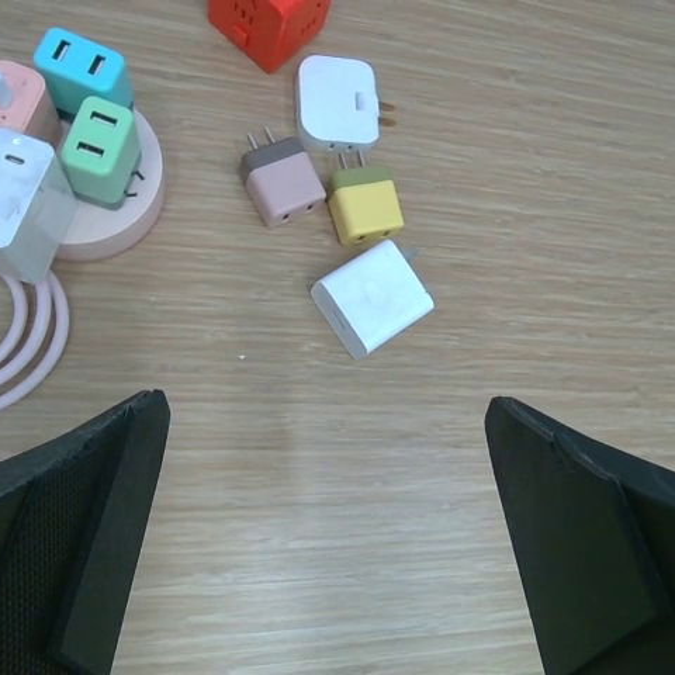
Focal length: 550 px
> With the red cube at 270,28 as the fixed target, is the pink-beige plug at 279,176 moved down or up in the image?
up
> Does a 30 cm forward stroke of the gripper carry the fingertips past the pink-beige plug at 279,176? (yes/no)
Yes.
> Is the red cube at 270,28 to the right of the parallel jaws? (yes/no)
No.
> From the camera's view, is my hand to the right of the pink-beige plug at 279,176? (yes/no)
Yes.
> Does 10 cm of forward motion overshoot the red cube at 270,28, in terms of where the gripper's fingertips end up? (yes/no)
No.
